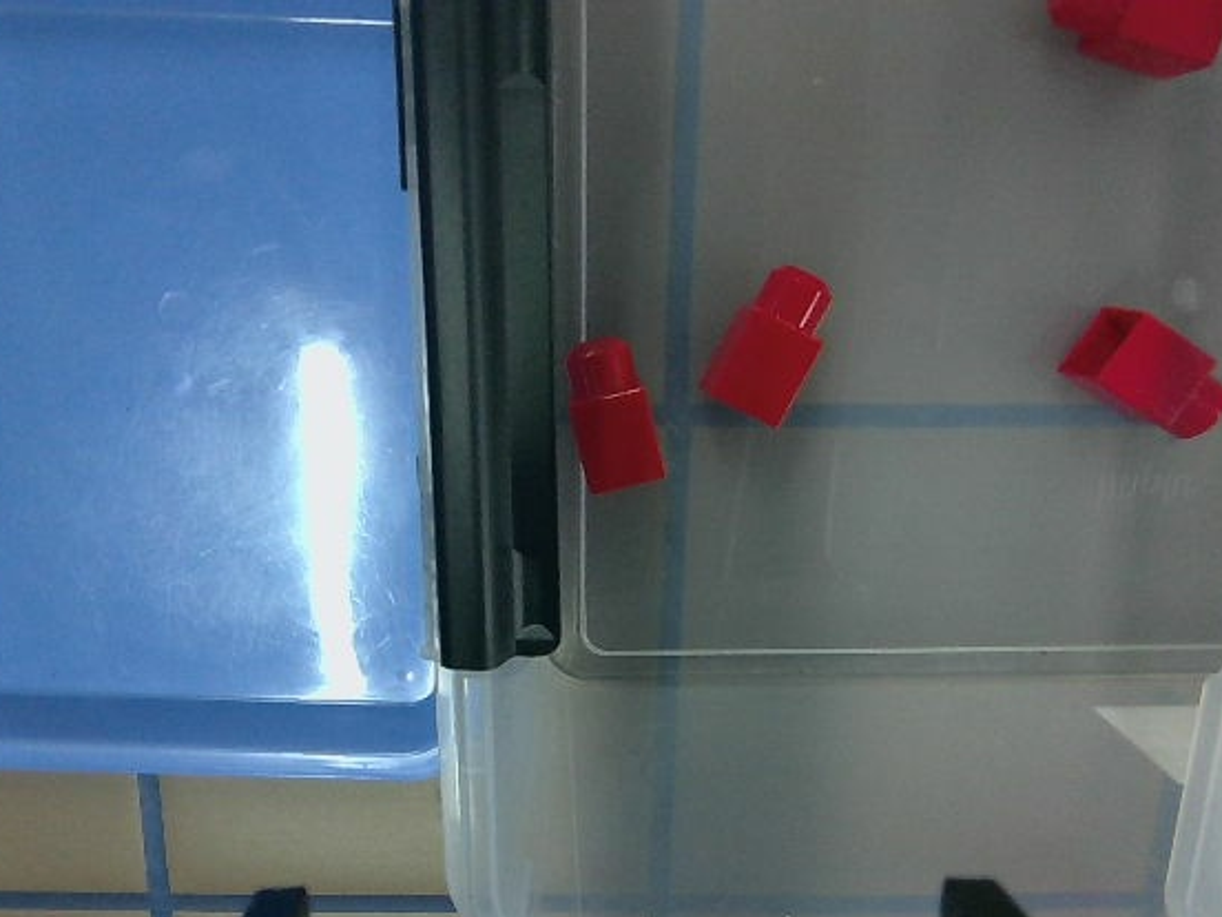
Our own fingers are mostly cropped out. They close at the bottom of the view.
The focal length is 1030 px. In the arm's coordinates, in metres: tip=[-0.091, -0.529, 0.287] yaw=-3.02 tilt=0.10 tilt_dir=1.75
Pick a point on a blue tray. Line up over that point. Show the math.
Blue tray: pixel (122, 364)
Where the gripper would land: (568, 525)
Gap right in the image ≈ -0.185 m
Gap up in the image ≈ 0.072 m
Image right, in the arm's axes = (cos(yaw), sin(yaw)) = (cos(-3.02), sin(-3.02)) = (-0.993, -0.121)
Image up, in the arm's axes = (-sin(yaw), cos(yaw)) = (0.121, -0.993)
Move = gap right × image right + gap up × image up = -0.185 × (-0.993, -0.121) + 0.072 × (0.121, -0.993) = (0.192, -0.049) m
Goal = tip + move = (-0.091, -0.529) + (0.192, -0.049) = (0.101, -0.578) m
Distance to move = √(0.192² + (-0.049)²) = 0.198 m
Already lined up (within 0.02 m)? 0.198 ≥ 0.02, so no
